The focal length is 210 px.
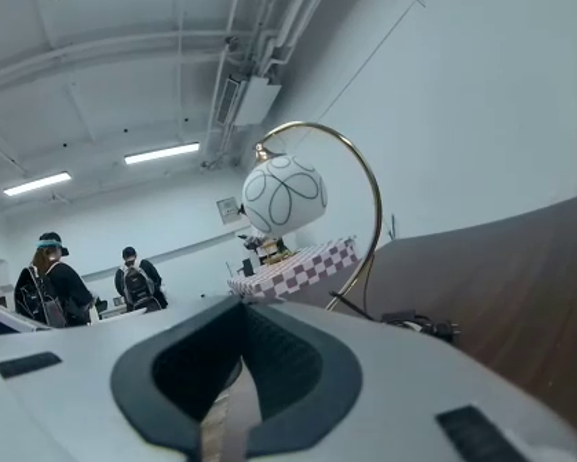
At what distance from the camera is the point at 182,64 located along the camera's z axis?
5.928ft

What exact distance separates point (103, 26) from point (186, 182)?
3.184m

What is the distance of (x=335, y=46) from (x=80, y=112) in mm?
3194

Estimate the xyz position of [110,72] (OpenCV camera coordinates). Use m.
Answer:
(-1.967, -1.765, 1.360)

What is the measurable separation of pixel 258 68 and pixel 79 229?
13.807 ft

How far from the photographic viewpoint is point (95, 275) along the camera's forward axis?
111.25 inches

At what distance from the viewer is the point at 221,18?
150.1cm

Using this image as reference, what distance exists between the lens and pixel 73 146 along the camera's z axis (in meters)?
1.945

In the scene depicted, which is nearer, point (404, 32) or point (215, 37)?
point (404, 32)

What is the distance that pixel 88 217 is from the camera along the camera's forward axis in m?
2.831

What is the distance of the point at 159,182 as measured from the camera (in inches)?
141.53

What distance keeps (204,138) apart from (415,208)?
3460 mm

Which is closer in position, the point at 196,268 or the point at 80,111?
the point at 80,111

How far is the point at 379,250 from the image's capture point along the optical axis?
0.924 metres

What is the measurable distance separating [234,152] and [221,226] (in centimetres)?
165.7

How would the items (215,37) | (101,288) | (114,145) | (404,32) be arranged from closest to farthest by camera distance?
(404,32) < (215,37) < (114,145) < (101,288)

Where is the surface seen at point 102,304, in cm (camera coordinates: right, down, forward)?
(-302.1, 140.7, 262.9)

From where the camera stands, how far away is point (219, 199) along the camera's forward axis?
4189 millimetres

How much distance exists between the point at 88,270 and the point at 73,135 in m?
2.455

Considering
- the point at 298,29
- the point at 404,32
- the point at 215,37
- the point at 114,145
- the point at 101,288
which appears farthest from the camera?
the point at 101,288

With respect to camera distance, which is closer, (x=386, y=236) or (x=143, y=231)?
(x=386, y=236)

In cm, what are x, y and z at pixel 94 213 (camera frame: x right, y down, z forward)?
(-365.8, -19.2, 288.9)

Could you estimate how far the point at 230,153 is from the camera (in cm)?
412.5
